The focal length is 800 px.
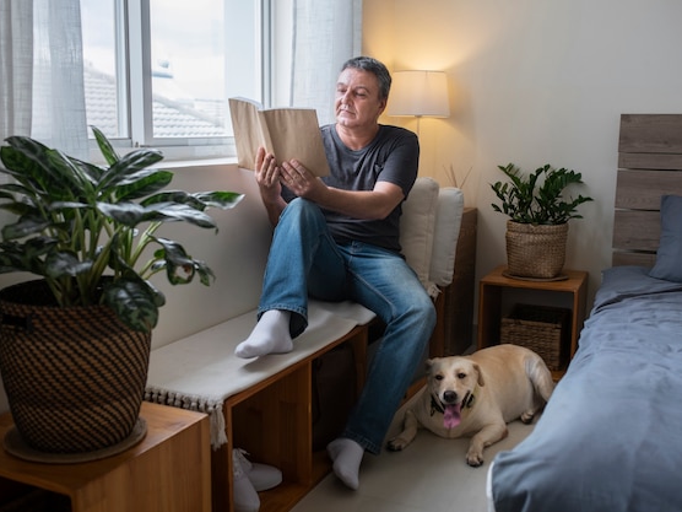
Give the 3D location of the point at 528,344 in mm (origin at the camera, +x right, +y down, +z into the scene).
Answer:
(769, 363, 3299)

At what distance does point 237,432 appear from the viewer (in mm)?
2309

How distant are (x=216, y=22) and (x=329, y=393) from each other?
4.34ft

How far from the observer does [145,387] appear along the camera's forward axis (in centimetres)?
176

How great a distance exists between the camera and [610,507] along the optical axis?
133cm

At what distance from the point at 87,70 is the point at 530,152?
2.00m

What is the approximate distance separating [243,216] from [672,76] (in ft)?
6.09

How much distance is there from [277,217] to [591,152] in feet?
4.95

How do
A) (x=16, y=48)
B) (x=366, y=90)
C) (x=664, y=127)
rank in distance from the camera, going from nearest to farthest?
1. (x=16, y=48)
2. (x=366, y=90)
3. (x=664, y=127)

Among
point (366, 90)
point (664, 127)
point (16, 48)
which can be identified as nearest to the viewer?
point (16, 48)

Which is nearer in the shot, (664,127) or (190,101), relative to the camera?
(190,101)

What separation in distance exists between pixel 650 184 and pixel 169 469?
7.81ft

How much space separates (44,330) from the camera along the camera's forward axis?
147 centimetres

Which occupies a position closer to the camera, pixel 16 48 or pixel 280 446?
pixel 16 48

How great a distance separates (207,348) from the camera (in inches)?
87.5

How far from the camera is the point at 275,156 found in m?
2.34

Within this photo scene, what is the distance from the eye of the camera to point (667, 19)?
320cm

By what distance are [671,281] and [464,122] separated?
116 centimetres

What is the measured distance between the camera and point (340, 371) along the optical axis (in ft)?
8.08

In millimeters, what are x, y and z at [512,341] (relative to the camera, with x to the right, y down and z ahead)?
(713, 358, 3339)

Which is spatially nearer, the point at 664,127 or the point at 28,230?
the point at 28,230

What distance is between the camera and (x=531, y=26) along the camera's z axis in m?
3.43

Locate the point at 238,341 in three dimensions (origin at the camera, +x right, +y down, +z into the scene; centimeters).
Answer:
(-29, 25, 230)
